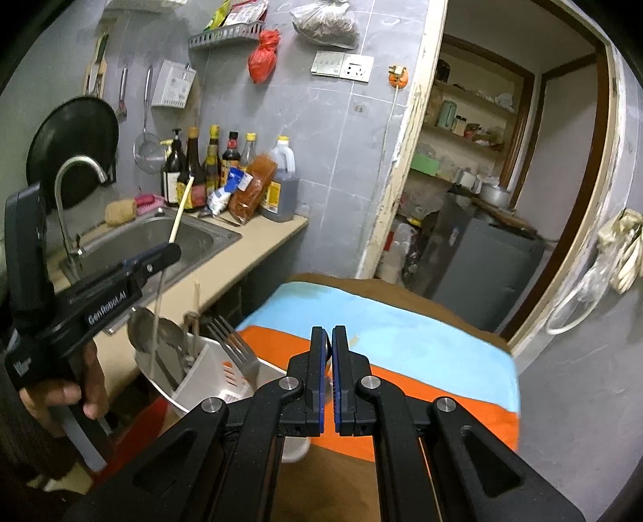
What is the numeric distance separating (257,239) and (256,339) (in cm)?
32.6

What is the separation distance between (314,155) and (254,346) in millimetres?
575

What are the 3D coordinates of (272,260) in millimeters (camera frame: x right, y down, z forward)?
(-194, -39, 928)

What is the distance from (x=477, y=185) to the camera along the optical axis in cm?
152.0

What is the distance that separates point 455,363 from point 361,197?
1.717 ft

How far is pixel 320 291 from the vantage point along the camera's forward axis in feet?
1.59

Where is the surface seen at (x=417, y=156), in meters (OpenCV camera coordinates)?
(0.675, -0.825, 1.547)

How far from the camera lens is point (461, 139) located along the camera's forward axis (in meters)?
1.51

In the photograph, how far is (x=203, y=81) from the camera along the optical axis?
0.64 metres

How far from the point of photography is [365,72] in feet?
1.66

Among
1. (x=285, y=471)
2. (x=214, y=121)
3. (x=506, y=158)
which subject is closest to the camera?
(x=285, y=471)

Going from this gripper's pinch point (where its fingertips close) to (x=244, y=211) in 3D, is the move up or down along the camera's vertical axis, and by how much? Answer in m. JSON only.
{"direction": "up", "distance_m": 0.208}

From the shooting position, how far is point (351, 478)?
21.7cm

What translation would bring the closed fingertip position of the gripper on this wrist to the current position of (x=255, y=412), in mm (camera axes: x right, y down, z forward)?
(-22, 6, -65)

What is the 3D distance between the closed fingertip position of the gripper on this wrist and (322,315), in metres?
0.30

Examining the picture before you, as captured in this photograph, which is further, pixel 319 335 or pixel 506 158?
pixel 506 158

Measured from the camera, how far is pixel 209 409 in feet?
0.20

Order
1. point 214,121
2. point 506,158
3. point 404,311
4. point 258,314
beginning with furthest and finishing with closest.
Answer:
1. point 506,158
2. point 214,121
3. point 404,311
4. point 258,314

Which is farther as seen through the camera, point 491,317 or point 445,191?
point 445,191

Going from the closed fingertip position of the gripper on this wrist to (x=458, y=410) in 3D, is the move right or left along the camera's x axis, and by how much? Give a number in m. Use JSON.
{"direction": "right", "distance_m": 0.041}

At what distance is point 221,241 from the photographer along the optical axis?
1.918 feet

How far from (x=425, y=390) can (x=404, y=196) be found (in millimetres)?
1721

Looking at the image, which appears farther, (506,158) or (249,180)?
(506,158)

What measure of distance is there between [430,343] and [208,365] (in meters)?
0.37

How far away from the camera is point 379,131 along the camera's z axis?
592mm

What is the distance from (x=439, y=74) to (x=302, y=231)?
5.511 feet

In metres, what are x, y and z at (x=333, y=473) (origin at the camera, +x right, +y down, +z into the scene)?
(0.011, 0.241, 0.221)
